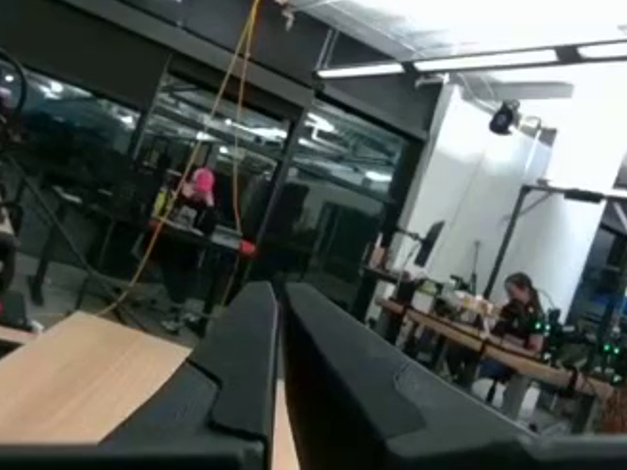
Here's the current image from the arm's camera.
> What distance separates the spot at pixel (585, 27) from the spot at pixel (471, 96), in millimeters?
About 1224 millimeters
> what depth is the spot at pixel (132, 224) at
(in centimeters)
About 379.0 centimeters
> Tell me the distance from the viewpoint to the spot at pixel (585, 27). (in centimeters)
About 337.2 centimeters
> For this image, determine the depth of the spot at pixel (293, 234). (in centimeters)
About 433.0 centimeters
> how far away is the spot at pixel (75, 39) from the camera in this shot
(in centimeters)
About 356.2 centimeters
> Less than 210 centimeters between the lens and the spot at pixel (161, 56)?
Nope
